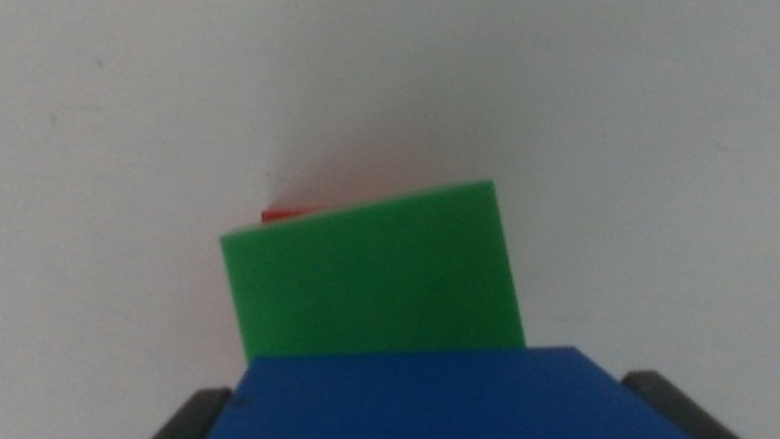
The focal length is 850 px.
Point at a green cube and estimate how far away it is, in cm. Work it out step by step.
Position in the image: (370, 277)
Edge pixels: (237, 314), (507, 261)
Apparent size = √((507 − 237)² + (314 − 261)²) = 275 px
Physical size ≈ 4.9 cm
Depth = focal length × physical size ÷ apparent size = 850 × 4.9 ÷ 275 = 15.1 cm
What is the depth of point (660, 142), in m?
0.25
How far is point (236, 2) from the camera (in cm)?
23.7
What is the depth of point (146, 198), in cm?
23.5
